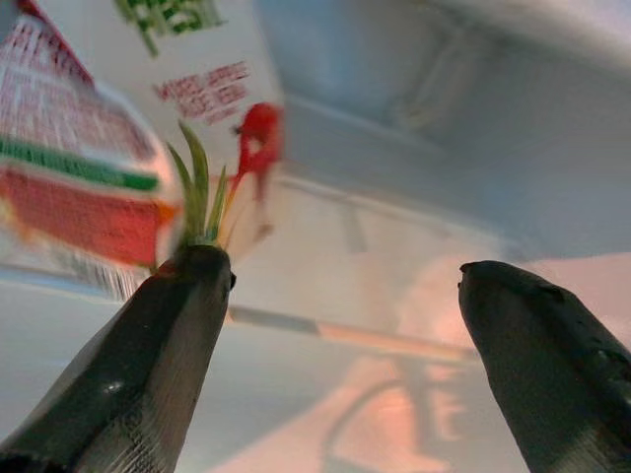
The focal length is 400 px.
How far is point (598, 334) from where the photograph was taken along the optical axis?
0.068 meters

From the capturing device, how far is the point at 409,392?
0.235 meters

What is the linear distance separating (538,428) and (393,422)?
0.632 ft

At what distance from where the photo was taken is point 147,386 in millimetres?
57

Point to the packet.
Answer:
[109, 149]

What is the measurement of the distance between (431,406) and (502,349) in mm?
177

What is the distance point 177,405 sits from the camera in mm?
69

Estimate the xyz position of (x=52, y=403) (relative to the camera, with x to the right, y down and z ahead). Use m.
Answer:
(-0.037, 0.024, 0.055)

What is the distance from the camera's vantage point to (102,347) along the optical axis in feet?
0.201

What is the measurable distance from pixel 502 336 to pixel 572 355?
0.019 meters

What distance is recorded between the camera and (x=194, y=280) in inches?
3.05

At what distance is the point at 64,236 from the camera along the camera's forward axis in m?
0.095

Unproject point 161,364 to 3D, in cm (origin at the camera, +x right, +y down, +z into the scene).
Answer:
(-2.4, 2.0, 6.1)

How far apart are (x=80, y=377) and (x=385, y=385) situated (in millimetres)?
202

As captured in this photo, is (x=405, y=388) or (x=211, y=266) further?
(x=405, y=388)

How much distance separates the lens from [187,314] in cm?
7.1

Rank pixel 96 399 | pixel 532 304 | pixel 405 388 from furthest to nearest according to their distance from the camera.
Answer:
1. pixel 405 388
2. pixel 532 304
3. pixel 96 399

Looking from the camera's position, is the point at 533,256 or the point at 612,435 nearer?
the point at 612,435
